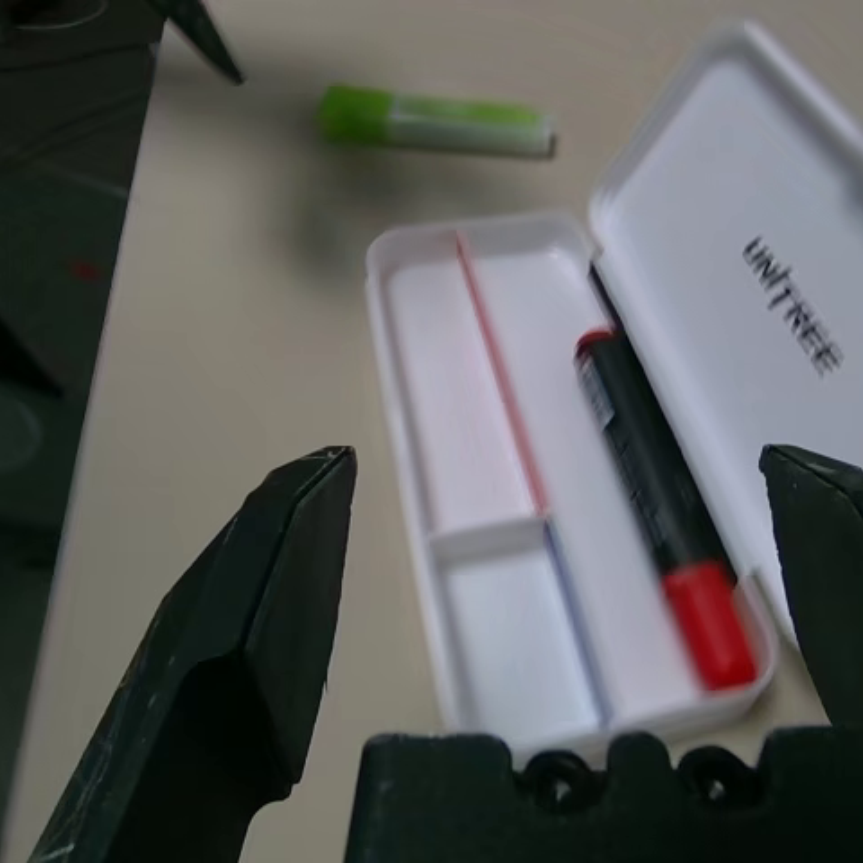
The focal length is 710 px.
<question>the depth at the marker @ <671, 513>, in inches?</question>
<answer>The camera is 7.8 inches from the marker @ <671, 513>.</answer>
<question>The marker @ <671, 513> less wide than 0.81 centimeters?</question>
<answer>no</answer>
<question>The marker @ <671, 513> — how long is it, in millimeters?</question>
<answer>About 116 millimeters.</answer>
